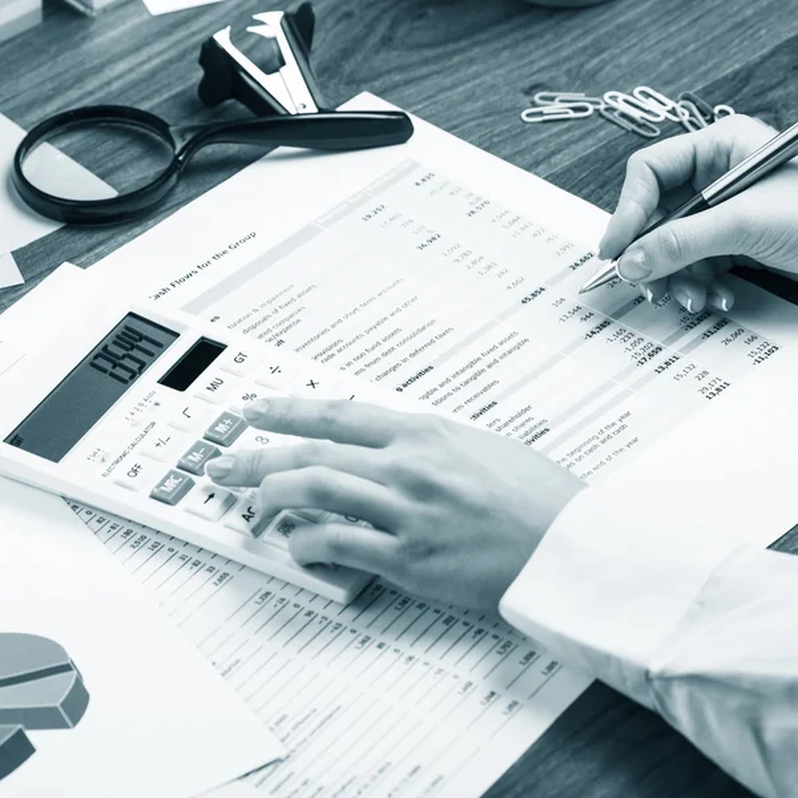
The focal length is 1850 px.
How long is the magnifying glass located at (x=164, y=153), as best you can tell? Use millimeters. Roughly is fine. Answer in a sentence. I'd guess 176 millimeters.
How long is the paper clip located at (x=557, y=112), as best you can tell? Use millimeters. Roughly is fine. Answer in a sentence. I'd guess 32 millimeters.
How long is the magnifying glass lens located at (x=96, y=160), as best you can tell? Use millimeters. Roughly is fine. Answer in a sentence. I'd guess 67 millimeters.
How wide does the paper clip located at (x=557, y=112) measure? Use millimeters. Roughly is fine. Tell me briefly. 8 millimeters or so.
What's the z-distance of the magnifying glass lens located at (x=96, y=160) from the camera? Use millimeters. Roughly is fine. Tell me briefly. Depth: 817 millimeters.
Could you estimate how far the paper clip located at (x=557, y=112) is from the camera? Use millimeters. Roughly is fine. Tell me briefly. Around 844 millimeters.
